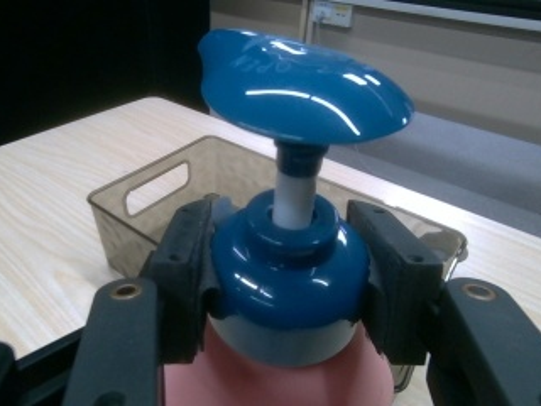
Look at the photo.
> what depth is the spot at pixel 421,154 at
193.1 centimeters
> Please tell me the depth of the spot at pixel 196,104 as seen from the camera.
146.7 centimeters
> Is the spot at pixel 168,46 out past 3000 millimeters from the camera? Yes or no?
no
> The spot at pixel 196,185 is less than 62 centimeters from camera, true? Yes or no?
yes
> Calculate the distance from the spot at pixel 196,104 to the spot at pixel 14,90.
65.8 centimeters
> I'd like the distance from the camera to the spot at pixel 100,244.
35.3 centimeters
